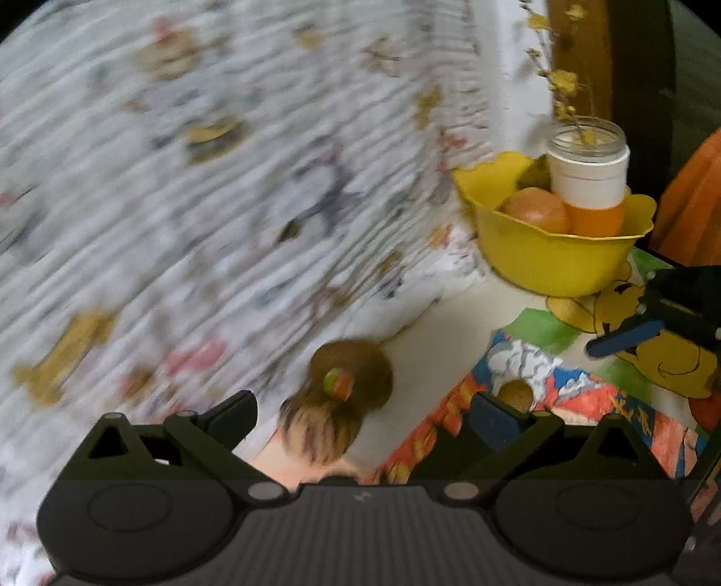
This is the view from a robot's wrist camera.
> Find the depth of the spot at pixel (x=647, y=293). Round it. Write numbers in words.
Sixteen centimetres
> What's the camera depth reading for the spot at pixel (x=398, y=167)? Round it. Write numbers in words.
Twenty-four centimetres
> Range to the spot at pixel (x=399, y=131)? Round it. Write numbers in words.
Twenty-two centimetres
